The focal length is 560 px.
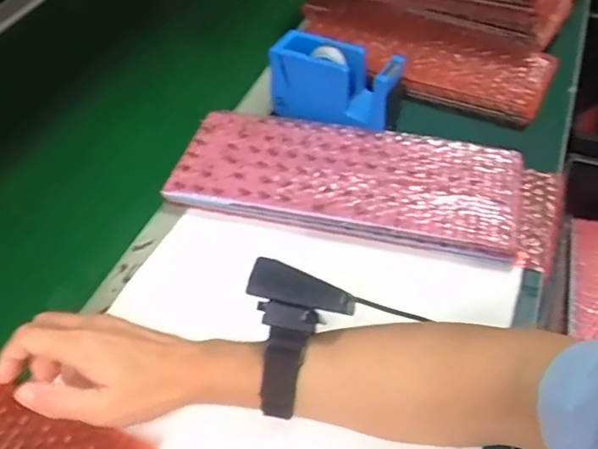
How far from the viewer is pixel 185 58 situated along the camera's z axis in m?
1.124

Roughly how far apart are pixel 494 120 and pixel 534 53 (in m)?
0.106

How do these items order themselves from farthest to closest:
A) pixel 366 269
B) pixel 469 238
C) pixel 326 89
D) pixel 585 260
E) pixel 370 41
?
1. pixel 585 260
2. pixel 370 41
3. pixel 326 89
4. pixel 366 269
5. pixel 469 238

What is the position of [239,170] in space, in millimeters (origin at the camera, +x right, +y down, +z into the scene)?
(-56, -51, 530)

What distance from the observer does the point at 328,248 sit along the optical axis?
0.509 metres

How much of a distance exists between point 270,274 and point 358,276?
0.531ft

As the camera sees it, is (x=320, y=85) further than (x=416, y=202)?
Yes

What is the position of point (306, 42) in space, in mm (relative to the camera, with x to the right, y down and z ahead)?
(7, -182, 563)

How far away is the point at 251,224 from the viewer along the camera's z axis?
0.516 metres

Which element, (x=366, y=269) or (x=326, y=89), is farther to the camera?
(x=326, y=89)

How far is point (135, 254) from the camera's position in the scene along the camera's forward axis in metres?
0.501

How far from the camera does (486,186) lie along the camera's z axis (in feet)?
1.616

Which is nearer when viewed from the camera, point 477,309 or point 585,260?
point 477,309

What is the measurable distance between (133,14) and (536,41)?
0.780 metres

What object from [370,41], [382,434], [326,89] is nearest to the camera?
[382,434]

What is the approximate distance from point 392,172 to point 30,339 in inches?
12.63

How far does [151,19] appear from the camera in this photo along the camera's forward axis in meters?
1.112

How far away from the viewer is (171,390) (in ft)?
1.189

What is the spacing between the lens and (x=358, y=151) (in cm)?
53.4

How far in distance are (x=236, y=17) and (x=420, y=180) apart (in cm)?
116.7

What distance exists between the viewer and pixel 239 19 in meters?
1.503

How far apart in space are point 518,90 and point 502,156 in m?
0.110

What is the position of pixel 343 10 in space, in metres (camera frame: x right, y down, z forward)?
(0.056, -0.268, 0.705)
